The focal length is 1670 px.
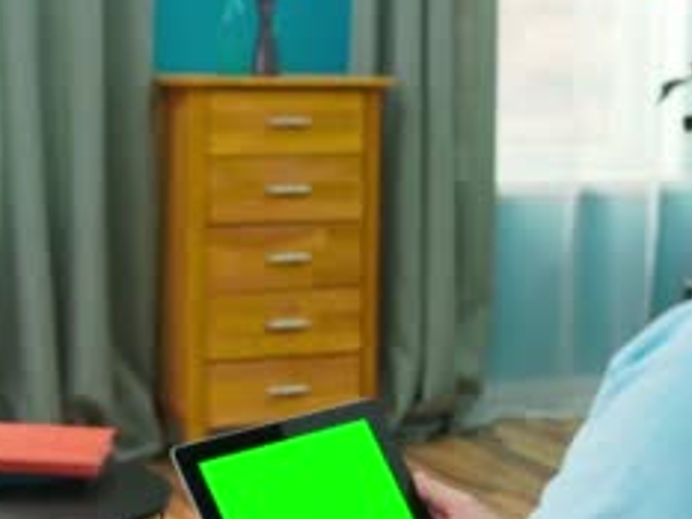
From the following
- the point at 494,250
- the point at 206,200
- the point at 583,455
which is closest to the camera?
the point at 583,455

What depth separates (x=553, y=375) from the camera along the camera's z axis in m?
4.68

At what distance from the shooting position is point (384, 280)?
424 centimetres

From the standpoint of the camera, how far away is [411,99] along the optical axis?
4114 mm

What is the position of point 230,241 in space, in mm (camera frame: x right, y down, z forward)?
(-262, -40, 3822)

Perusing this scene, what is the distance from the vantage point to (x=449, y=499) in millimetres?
1477

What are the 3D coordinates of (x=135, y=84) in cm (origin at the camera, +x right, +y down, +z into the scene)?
(-48, -40, 389)

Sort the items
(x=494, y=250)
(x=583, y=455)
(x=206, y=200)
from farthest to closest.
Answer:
(x=494, y=250), (x=206, y=200), (x=583, y=455)

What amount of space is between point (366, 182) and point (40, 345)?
2.77 ft

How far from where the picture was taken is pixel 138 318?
13.1ft

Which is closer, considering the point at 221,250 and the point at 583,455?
the point at 583,455

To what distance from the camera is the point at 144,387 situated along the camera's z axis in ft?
13.1

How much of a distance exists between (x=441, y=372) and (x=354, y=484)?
2.78 m

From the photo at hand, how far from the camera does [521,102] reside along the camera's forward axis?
4.48 metres

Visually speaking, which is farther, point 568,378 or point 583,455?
point 568,378

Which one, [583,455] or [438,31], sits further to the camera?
[438,31]

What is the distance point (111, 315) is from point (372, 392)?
0.66 metres

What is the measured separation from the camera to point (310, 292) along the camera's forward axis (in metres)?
3.90

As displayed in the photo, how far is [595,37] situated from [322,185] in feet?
3.55

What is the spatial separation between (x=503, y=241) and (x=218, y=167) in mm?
1074

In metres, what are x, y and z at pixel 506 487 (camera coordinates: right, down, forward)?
(0.36, 0.52, 3.74)

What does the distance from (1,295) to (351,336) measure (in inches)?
32.0

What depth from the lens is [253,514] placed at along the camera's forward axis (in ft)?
4.61
